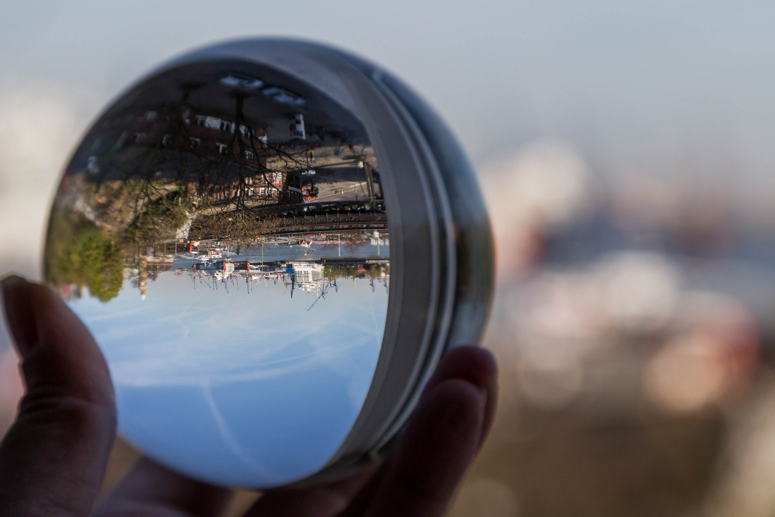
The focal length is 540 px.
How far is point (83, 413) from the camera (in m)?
0.107
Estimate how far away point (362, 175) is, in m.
0.095
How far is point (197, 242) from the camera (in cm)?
9.3
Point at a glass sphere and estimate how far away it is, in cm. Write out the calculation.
Location: (234, 264)
Edge pixels: (206, 50), (265, 487)
Apparent size = √((265 - 206)² + (487 - 50)²) = 441 px
Physical size ≈ 7.8 cm
Depth = focal length · physical size / apparent size = 540 · 7.8 / 441 = 9.6 cm
